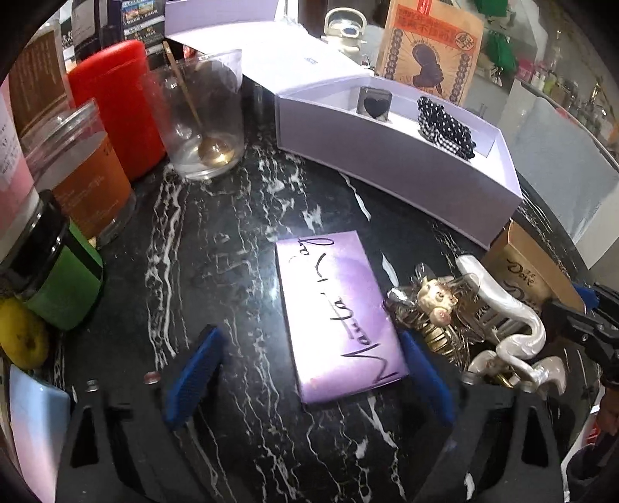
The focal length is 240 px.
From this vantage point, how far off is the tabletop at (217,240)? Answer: 15.3 cm from the camera.
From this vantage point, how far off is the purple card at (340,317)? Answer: 11.0 cm from the camera.
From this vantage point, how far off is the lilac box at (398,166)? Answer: 16.5 cm from the camera.
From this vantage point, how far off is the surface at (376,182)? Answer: 18.9 cm from the camera.
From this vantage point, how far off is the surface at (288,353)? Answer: 11.4 cm from the camera.
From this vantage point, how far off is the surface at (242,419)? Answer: 9.3 cm from the camera.
